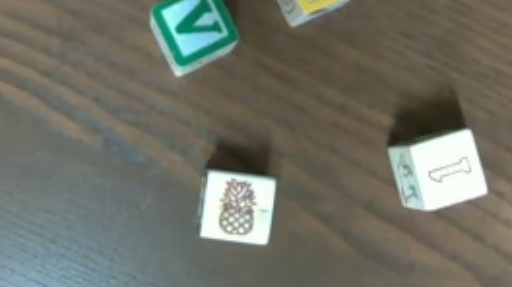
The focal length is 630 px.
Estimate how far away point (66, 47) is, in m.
0.30
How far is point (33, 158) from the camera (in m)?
0.30
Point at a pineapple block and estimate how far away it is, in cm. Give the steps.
Location: (235, 204)
Edges: (233, 242), (241, 172)
Size in the image = sqrt((241 - 233)^2 + (242 - 172)^2) = 70 px
True size: about 3.0 cm
Distance from the camera = focal length * true size / size in the image = 630 * 3.0 / 70 = 27.0 cm
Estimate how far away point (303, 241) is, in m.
0.31
